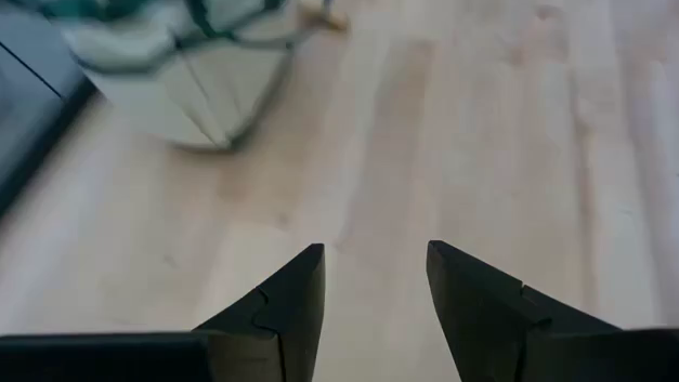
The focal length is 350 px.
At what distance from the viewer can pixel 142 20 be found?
0.226 meters

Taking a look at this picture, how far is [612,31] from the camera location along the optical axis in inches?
14.70

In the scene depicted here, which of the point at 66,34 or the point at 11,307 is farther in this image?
the point at 11,307

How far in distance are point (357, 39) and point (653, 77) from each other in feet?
0.980

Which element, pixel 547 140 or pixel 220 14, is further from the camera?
pixel 547 140

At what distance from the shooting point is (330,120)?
343mm

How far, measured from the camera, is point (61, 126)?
0.352 m

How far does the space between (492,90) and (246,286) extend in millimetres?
293

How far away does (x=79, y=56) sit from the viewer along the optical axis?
0.241 m

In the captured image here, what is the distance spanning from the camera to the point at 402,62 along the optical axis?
37.3 cm

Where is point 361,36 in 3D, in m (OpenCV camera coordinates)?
(0.024, -0.174, 0.394)

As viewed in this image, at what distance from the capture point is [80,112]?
0.368 m

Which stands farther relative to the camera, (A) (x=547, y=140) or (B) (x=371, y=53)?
(B) (x=371, y=53)

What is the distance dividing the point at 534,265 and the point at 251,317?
263 mm

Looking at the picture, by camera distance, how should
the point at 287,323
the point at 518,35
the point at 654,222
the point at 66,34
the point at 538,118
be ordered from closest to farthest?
the point at 287,323, the point at 66,34, the point at 654,222, the point at 538,118, the point at 518,35

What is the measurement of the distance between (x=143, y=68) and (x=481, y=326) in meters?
0.257

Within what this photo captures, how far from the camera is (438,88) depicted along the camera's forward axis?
0.353m

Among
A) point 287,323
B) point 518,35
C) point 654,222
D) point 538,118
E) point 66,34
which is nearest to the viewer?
point 287,323

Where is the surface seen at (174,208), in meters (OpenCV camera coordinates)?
(-0.145, 0.015, 0.308)

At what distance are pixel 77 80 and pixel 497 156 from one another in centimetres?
43.1

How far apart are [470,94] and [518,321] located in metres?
0.326

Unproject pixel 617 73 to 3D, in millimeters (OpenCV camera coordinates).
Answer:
(279, -118, 347)

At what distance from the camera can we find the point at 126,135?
35.0 cm
